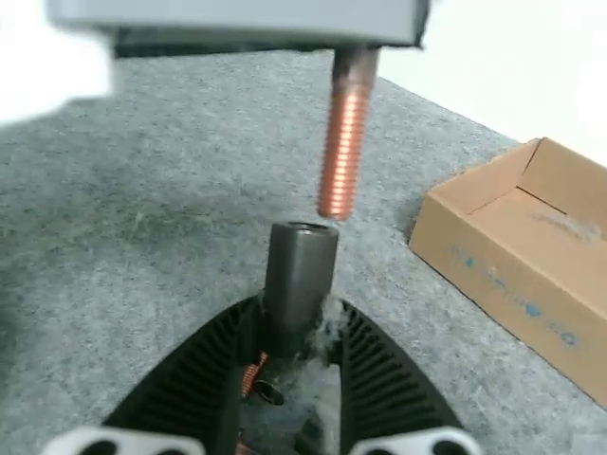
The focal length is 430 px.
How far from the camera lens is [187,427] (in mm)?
80

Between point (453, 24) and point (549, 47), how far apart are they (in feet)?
0.340

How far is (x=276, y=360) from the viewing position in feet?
0.385

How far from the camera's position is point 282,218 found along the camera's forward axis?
0.316 meters

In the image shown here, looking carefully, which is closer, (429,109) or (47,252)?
(47,252)

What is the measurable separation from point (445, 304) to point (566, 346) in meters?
0.067

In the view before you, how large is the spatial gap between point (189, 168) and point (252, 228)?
92 mm

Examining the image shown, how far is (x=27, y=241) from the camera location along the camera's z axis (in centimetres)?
27.6

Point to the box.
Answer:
[530,256]

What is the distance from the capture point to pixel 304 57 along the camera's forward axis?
0.578m

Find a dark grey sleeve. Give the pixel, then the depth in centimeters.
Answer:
(299, 269), 11.2 centimeters

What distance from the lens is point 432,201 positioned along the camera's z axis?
0.267m

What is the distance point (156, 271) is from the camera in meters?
0.267

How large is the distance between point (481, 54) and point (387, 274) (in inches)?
11.89

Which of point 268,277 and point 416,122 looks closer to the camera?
point 268,277

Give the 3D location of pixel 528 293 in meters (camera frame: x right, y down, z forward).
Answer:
(0.117, 0.036, 0.235)

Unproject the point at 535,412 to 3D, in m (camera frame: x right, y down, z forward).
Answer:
(0.113, 0.094, 0.218)

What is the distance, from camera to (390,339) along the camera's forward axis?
0.106m

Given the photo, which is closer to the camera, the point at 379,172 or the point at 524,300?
the point at 524,300
